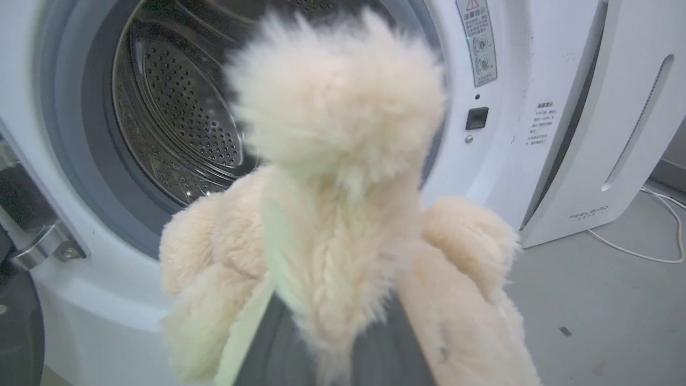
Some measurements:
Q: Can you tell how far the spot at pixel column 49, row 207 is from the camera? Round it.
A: 21 cm
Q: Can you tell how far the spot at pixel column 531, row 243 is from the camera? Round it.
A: 72 cm
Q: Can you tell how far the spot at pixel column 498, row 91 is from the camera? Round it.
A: 26 cm
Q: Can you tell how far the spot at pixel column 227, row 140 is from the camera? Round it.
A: 61 cm
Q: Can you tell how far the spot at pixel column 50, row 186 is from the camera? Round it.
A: 21 cm
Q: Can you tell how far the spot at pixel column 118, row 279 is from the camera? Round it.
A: 26 cm
